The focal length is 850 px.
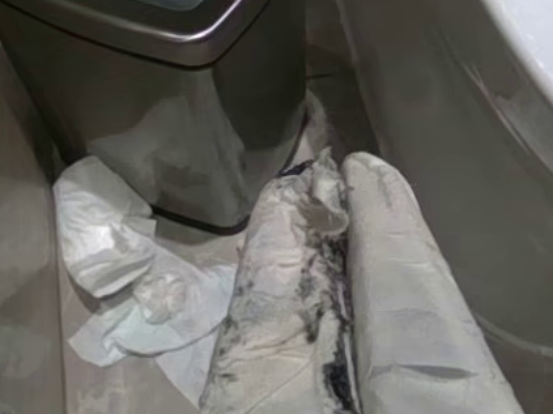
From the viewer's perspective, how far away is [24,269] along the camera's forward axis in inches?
28.04

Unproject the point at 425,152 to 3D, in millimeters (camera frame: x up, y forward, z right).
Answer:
(47, 723, 127)

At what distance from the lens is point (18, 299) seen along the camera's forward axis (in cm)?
68.2

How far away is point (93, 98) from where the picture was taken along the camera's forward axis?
26.94 inches

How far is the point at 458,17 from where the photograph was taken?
1.486 feet

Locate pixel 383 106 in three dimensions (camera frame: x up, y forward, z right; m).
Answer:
(0.096, 0.809, 0.102)

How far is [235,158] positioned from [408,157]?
0.523ft

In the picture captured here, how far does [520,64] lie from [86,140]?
47.3cm

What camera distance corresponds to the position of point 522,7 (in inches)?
15.87

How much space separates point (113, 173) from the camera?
81.9cm

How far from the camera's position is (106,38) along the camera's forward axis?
0.584 meters

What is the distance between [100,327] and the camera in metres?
0.785

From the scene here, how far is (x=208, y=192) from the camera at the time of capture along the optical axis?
2.507 ft

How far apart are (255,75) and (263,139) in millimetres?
103

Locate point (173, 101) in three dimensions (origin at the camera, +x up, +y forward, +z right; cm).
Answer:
(7.9, 62.8, -7.6)
